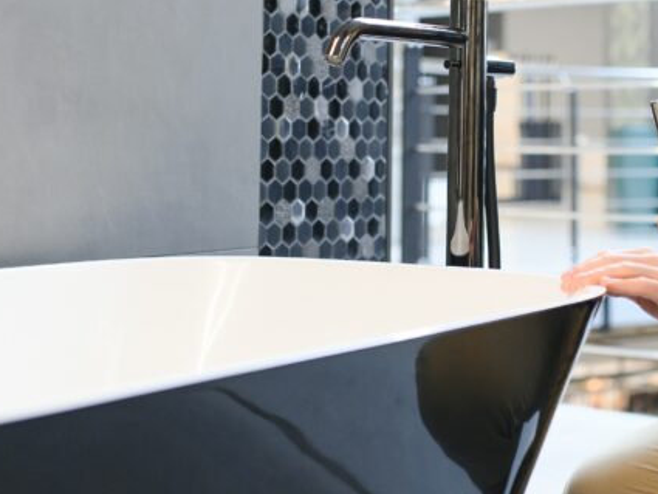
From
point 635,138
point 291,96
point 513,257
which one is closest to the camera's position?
point 291,96

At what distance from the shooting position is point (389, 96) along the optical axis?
2.22 meters

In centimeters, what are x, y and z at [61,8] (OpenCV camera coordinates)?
(-32, -29, 168)

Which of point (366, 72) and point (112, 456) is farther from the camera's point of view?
point (366, 72)

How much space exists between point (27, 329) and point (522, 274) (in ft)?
1.83

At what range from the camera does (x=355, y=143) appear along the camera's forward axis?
2156 mm

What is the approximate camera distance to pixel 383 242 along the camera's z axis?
2.22 m

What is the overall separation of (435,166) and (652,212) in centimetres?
544

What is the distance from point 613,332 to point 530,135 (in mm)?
5936

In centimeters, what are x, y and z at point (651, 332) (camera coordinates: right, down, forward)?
(154, 41, 637)

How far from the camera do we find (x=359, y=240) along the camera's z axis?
218 centimetres

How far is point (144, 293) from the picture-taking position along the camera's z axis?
162 cm

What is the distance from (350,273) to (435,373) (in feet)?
1.80

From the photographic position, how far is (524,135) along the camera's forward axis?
38.9ft

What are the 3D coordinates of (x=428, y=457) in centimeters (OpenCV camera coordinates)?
(7, 16, 102)

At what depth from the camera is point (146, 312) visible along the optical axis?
1.62 metres

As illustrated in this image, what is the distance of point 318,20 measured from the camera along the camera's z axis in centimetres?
207

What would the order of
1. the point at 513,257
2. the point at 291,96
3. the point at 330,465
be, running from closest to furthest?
the point at 330,465 < the point at 291,96 < the point at 513,257

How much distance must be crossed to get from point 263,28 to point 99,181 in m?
0.39

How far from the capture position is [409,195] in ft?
12.2

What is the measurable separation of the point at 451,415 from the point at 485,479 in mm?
80

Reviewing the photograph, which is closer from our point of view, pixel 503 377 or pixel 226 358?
pixel 503 377
